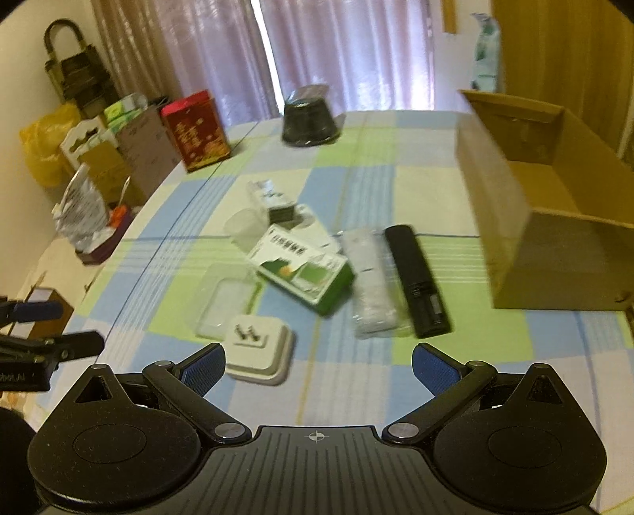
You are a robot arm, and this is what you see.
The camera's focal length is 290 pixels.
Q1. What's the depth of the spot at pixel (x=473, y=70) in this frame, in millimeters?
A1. 431

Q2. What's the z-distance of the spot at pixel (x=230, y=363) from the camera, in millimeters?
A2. 253

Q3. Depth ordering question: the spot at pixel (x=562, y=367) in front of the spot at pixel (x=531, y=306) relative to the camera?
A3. yes

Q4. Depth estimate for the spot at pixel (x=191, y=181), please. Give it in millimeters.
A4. 558

